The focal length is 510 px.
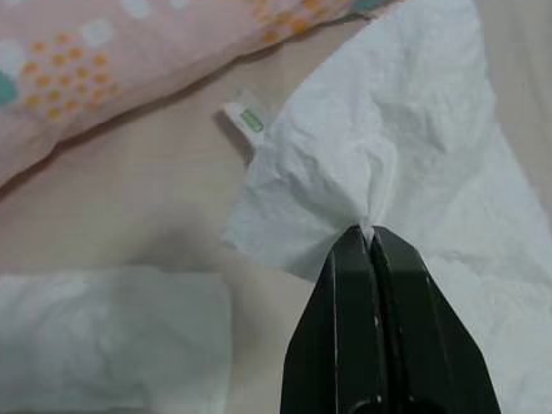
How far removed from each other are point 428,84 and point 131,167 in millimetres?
320

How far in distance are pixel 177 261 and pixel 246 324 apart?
66mm

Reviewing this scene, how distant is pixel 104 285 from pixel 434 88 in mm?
294

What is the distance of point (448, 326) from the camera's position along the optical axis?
0.246 ft

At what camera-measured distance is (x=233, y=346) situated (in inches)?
13.53

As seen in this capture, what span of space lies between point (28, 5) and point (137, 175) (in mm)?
135

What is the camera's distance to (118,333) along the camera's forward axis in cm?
34.2

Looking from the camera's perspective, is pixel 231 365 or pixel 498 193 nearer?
pixel 498 193

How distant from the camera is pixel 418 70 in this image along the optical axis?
0.383 feet

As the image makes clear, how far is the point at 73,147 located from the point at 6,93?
8.9 centimetres

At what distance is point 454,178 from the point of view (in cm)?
13.0

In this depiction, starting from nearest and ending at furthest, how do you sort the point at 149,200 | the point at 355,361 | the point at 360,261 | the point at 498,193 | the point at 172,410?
the point at 355,361 < the point at 360,261 < the point at 498,193 < the point at 172,410 < the point at 149,200

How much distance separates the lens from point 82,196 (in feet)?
1.270

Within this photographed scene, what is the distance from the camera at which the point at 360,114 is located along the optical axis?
0.379 feet

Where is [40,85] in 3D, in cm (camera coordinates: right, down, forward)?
(-14.7, -7.6, 32.7)

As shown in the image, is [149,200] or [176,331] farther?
[149,200]

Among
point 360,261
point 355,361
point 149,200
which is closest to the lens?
point 355,361

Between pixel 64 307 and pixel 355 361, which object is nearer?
pixel 355 361

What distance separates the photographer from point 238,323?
1.147 feet

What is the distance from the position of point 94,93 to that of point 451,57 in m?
0.285

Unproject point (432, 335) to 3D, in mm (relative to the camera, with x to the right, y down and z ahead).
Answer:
(23, 19, 73)

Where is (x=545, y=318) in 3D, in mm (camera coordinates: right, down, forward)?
(76, 32, 137)

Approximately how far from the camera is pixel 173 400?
1.076 feet
